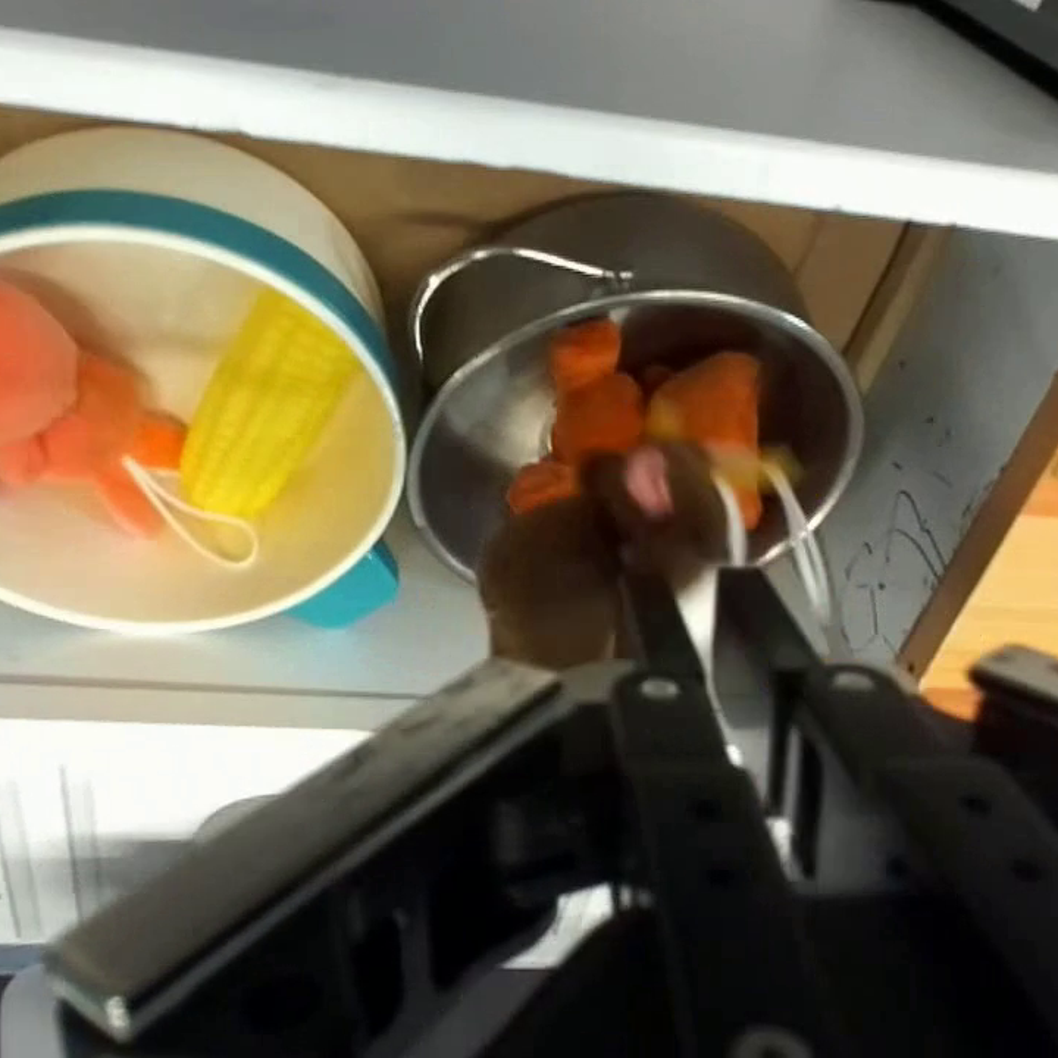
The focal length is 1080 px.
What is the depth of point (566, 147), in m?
0.208
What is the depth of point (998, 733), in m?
0.123
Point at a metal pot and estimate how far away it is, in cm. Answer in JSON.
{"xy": [703, 253], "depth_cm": 27.4}
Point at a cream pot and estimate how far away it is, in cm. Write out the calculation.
Position in the image: (166, 166)
Edge pixels: (50, 139), (159, 631)
Size in the image = √((159 - 50)² + (631 - 139)²) = 504 px
True size ≈ 12.4 cm
Depth = focal length · true size / size in the image = 1080 · 12.4 / 504 = 26.6 cm
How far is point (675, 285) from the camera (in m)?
0.258
